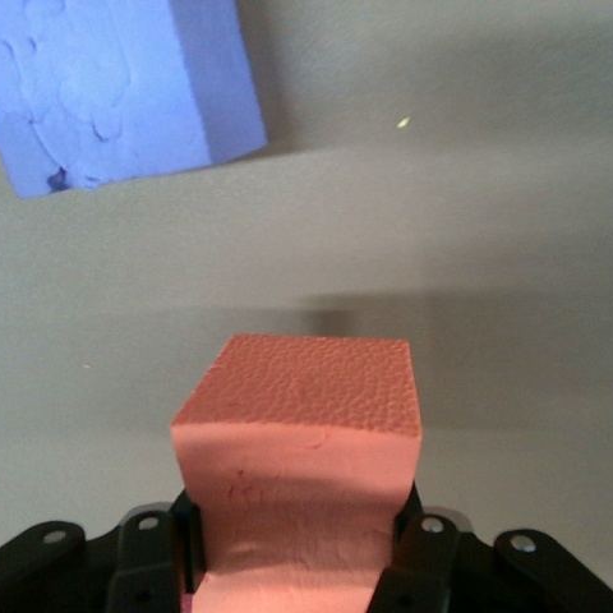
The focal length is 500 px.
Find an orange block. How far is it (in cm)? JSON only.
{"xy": [298, 431], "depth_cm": 11.8}
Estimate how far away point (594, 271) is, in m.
0.19
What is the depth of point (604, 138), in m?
0.17
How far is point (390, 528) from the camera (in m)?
0.13
